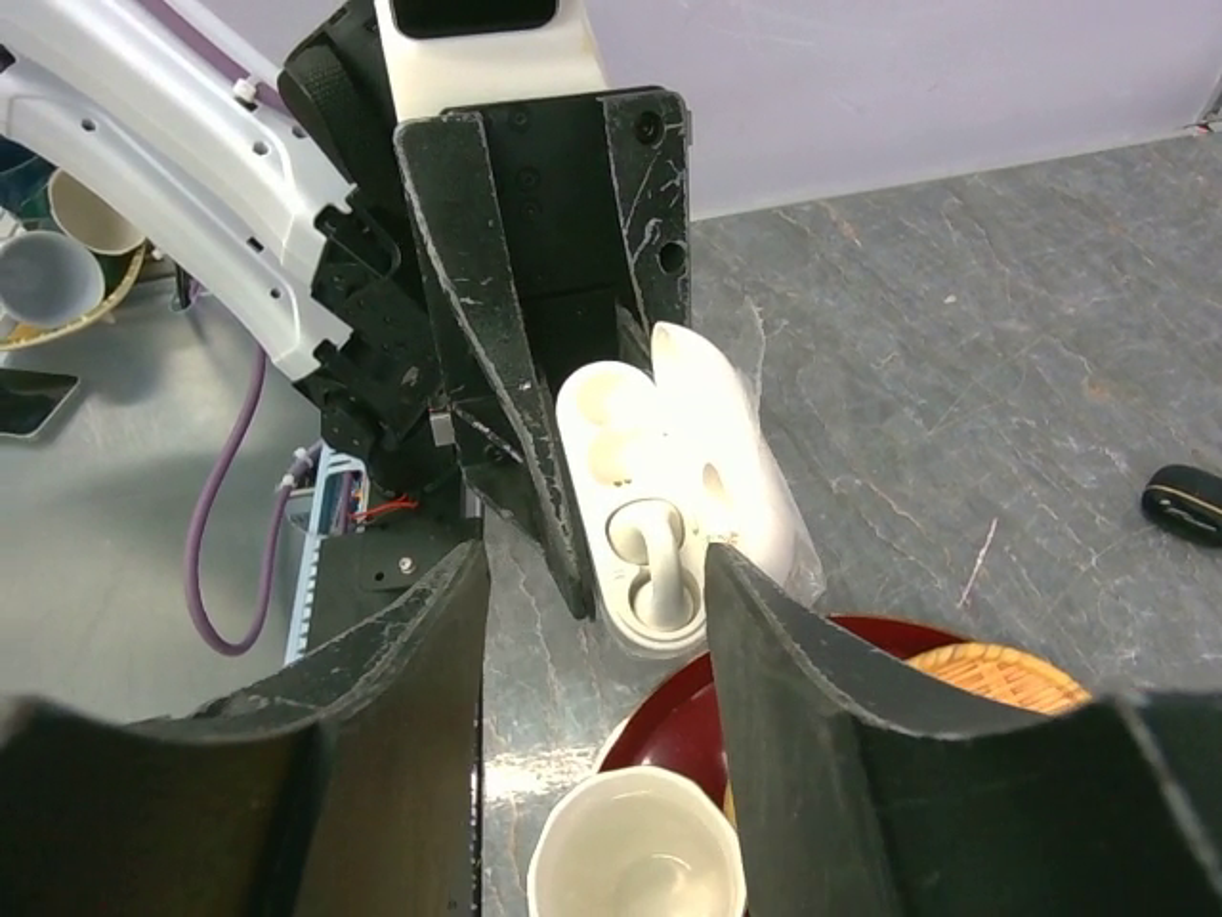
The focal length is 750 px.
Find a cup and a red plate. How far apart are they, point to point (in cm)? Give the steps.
Cup: pixel (52, 285), depth ≈ 66.2 cm
Red plate: pixel (673, 734), depth ≈ 41.3 cm
Gap across the image ≈ 61.7 cm
Depth gap = 66.2 − 41.3 = 24.9 cm
Straight-line distance = √(gap across the image² + depth gap²) = √(61.7² + 24.9²) = 66.5 cm
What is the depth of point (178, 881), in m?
0.046
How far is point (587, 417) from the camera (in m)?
0.166
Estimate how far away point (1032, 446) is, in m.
0.498
